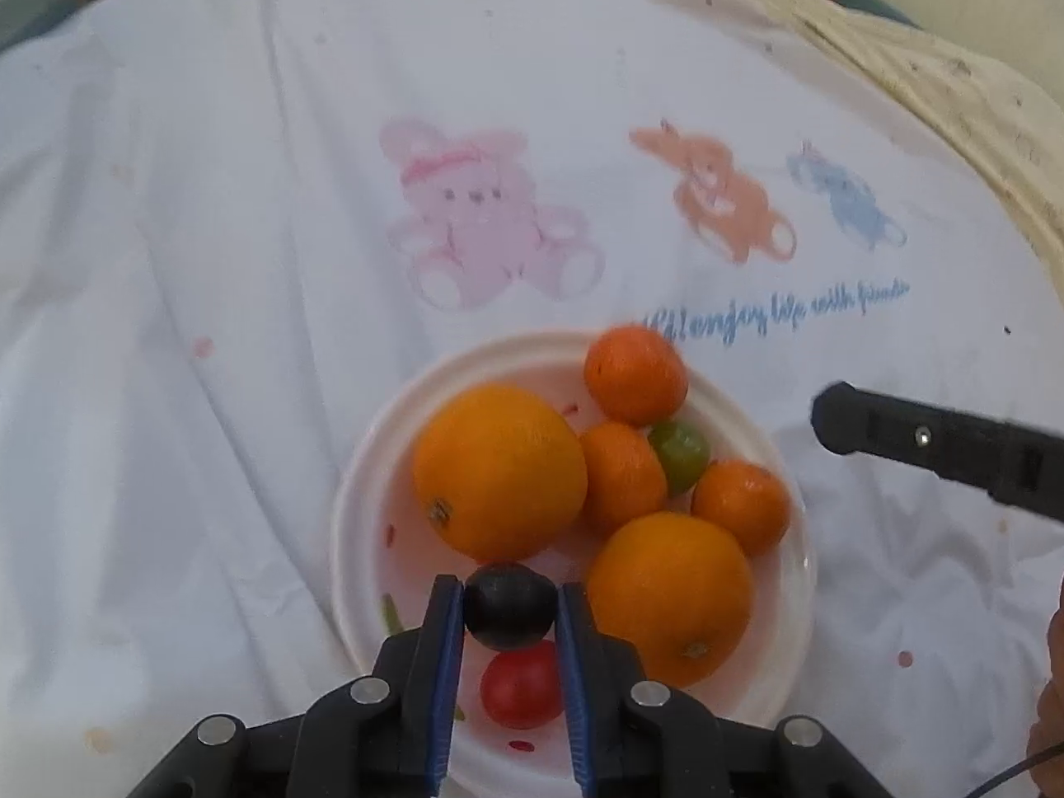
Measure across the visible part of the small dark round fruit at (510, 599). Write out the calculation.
True span: about 2.1 cm
Endpoints: (510, 564), (510, 650)
Span in pixels = 650 - 564 = 86 px
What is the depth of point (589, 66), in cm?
32.6
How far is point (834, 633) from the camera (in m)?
0.200
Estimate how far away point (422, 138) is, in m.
0.268
